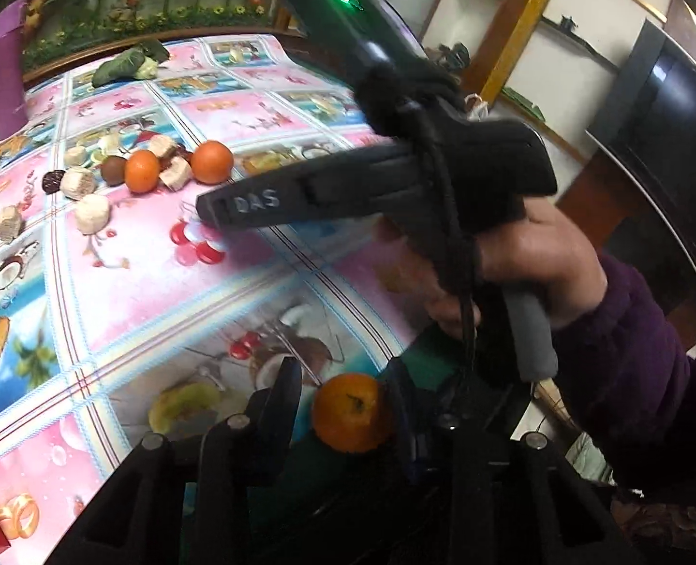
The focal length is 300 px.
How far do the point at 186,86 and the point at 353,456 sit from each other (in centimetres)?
47.8

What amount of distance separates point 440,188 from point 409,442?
7.3cm

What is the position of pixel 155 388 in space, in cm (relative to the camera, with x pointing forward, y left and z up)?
(10.8, 8.6, -4.7)

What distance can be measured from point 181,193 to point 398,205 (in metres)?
0.17

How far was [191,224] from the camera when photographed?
6.74 inches

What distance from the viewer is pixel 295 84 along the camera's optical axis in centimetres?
40.8

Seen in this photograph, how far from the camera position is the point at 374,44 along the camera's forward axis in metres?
0.07

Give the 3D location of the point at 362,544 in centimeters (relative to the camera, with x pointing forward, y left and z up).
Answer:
(9.0, -0.7, -11.1)

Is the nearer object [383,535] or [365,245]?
[383,535]

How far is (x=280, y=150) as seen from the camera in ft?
0.84

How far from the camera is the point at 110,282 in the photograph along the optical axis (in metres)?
0.13

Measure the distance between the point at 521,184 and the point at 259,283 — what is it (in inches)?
5.27

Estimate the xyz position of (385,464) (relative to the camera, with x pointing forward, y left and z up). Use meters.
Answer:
(0.117, -0.017, -0.083)

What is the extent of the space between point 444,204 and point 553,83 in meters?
1.42

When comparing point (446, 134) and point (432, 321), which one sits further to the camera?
point (432, 321)

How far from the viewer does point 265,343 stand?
139mm

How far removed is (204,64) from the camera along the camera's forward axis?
404mm

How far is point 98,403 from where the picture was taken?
0.09 m

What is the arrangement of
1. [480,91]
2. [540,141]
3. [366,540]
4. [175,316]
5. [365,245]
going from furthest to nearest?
[480,91]
[365,245]
[175,316]
[366,540]
[540,141]

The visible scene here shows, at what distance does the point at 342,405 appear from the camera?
108mm

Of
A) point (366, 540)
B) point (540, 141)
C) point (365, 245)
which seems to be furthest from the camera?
point (365, 245)

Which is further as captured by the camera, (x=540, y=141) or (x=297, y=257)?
(x=297, y=257)

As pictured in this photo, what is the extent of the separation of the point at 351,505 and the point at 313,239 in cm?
15.4
